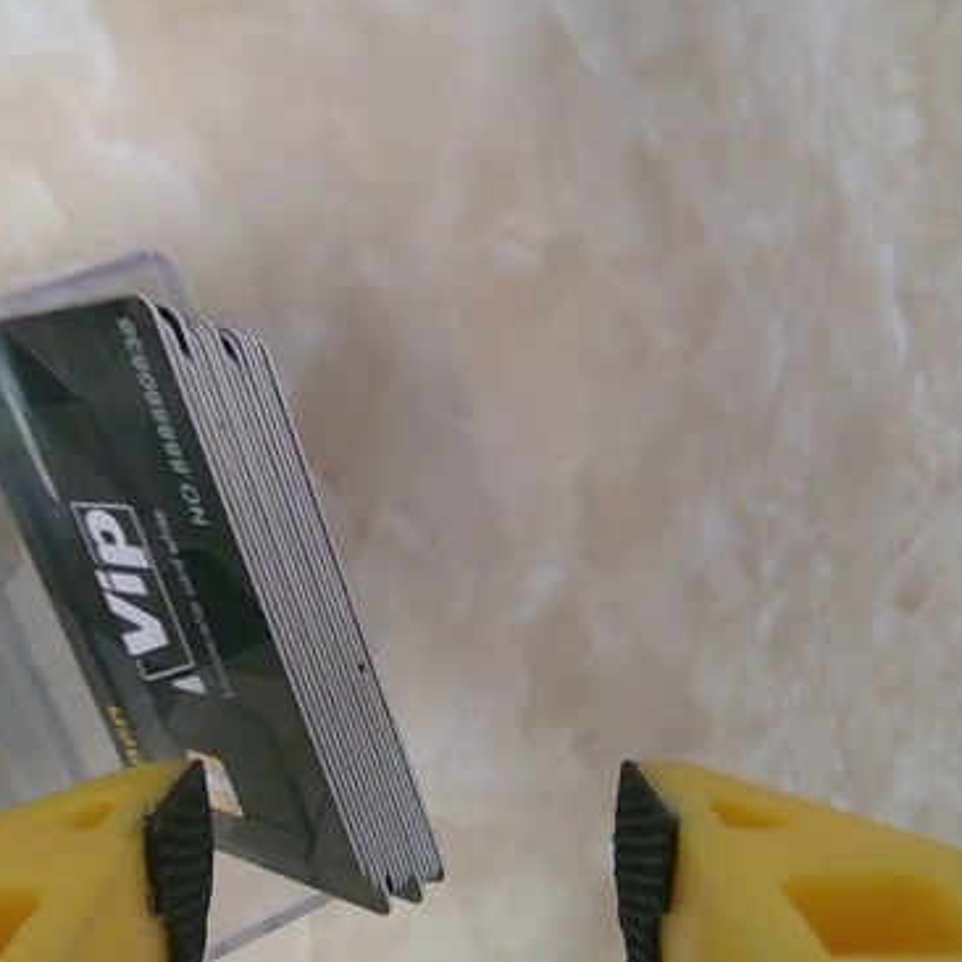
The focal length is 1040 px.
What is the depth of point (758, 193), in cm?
27.0
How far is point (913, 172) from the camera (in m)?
0.299
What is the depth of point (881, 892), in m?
0.071
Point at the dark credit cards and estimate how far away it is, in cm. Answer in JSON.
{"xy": [214, 571], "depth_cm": 13.1}
